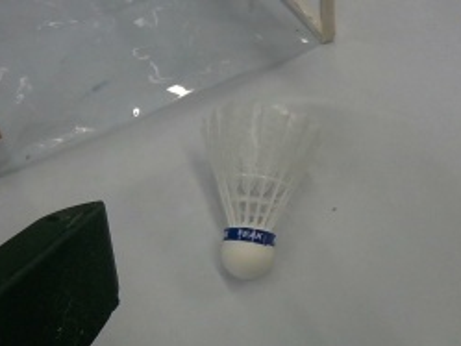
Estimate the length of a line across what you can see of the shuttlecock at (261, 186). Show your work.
Actual size ≈ 8.2 cm
Endpoints: (261, 102), (261, 276)
Size in the image = 276 - 102 = 174 px
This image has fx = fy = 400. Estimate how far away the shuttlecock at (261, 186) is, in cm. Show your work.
Distance = focal length * actual size / size in the image = 400 * 8.2 / 174 = 18.9 cm
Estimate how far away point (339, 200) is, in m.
0.230
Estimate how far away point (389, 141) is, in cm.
25.0
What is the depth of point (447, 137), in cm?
25.3
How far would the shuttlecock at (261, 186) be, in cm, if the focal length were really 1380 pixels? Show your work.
Distance = focal length * actual size / size in the image = 1380 * 8.2 / 174 = 65.0 cm
